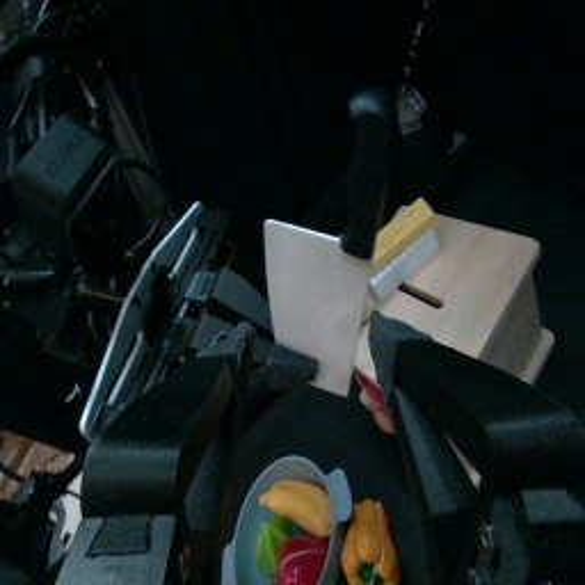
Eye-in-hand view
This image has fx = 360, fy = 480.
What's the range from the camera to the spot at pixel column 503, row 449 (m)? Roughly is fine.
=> It's about 0.07 meters away.
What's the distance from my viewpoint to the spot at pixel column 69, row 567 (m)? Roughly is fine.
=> 0.07 meters.
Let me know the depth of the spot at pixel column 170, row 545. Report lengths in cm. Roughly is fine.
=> It's about 7 centimeters away.
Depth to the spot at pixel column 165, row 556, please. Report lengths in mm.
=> 69 millimeters or so.
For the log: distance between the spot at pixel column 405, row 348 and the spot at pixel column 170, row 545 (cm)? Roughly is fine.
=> Somewhere around 8 centimeters.
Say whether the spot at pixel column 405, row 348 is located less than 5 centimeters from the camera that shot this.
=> No.
